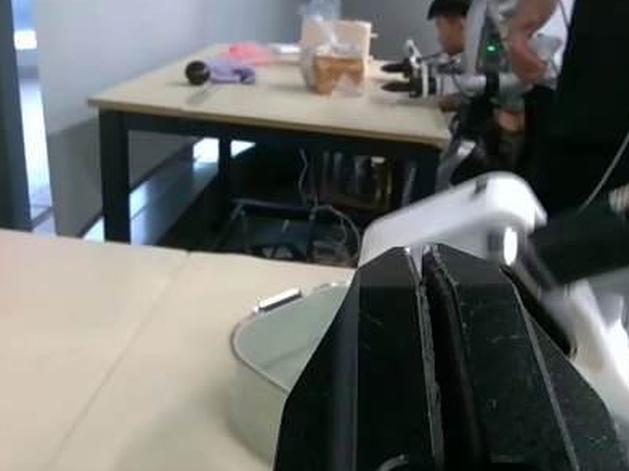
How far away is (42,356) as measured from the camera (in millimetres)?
529

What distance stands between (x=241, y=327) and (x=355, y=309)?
1.240 ft

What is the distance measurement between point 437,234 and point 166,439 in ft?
1.177

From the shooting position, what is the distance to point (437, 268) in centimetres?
8.2

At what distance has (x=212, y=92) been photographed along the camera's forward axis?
1548 mm

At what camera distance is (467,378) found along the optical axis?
0.063 metres

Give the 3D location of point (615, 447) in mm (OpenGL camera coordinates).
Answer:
(29, -21, -60)

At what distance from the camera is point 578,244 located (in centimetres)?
13.1

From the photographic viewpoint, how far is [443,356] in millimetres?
68

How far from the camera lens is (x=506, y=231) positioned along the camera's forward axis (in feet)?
0.434

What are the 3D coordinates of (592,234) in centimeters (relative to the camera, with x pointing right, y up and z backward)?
(5.8, 0.0, -13.0)

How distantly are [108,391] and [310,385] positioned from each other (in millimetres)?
460

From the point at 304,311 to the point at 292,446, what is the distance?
1.429ft

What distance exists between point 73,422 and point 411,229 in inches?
15.22

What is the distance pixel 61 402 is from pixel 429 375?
0.464 metres

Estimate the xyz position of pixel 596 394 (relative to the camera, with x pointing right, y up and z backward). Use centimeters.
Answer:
(2.9, -1.7, -6.5)

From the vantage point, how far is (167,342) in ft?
1.818

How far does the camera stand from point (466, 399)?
0.061 meters
